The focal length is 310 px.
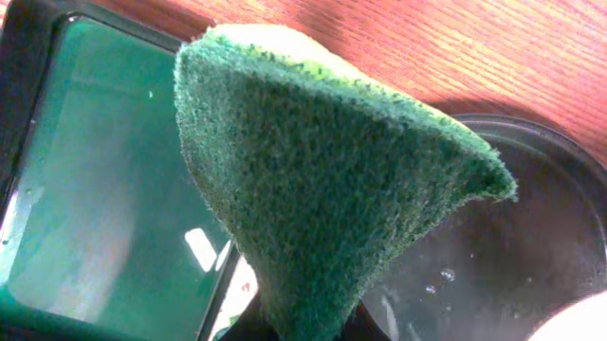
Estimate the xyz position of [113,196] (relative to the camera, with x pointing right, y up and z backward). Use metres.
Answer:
(-0.157, -0.021, -0.249)

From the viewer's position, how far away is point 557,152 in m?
0.275

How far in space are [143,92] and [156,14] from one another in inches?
2.38

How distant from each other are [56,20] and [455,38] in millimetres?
310

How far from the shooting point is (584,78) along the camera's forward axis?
27.9 cm

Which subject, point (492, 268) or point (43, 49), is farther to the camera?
point (492, 268)

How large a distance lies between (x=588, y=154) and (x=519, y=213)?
77 millimetres

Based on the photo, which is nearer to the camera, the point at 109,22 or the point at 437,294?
the point at 109,22

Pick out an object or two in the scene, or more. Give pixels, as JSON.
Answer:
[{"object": "green sponge", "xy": [322, 189]}]

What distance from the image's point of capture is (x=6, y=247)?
245mm

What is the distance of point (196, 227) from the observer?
0.854 feet

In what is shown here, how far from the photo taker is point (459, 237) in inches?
11.13

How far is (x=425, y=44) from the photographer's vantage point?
260 mm

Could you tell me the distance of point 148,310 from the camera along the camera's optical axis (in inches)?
10.52

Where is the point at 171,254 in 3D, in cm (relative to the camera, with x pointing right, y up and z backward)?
(-11.5, -7.1, -26.2)

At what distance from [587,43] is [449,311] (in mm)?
275

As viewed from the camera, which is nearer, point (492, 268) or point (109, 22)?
point (109, 22)

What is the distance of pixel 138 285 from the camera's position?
0.864 ft
